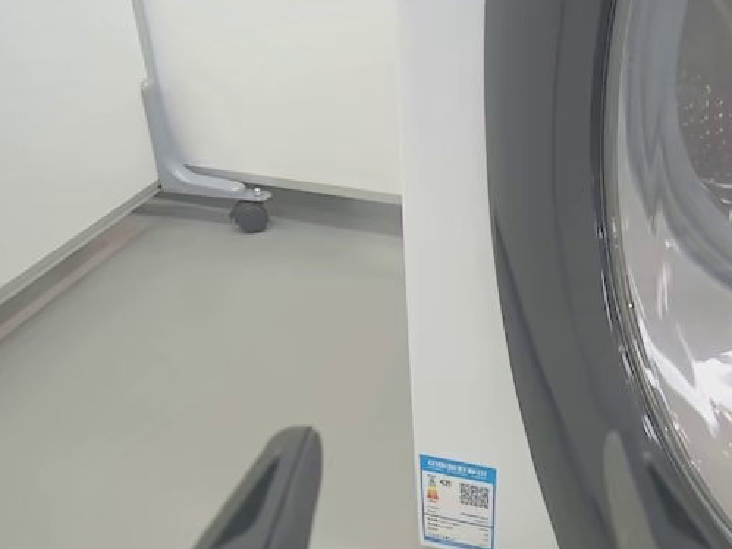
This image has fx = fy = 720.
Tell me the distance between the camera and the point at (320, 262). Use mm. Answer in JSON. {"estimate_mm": 1083}
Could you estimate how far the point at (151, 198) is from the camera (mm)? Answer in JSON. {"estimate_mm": 1221}
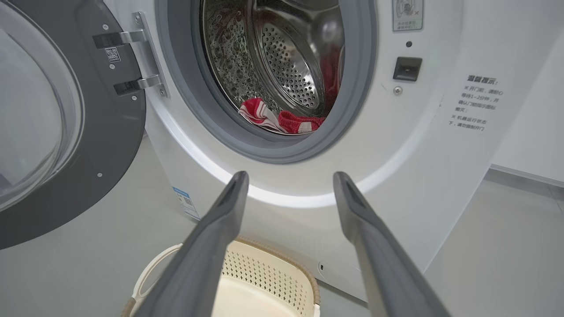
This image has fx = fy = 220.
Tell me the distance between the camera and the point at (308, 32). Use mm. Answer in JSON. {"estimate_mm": 550}
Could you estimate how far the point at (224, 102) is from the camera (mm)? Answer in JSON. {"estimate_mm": 413}
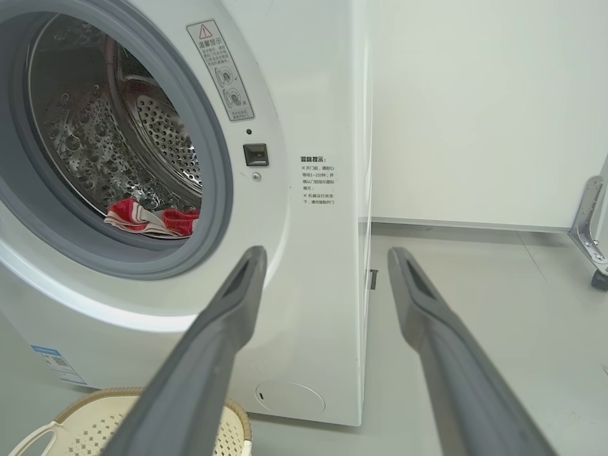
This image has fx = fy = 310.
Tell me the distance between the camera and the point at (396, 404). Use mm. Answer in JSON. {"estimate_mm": 524}
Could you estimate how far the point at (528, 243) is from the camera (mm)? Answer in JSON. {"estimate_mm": 880}
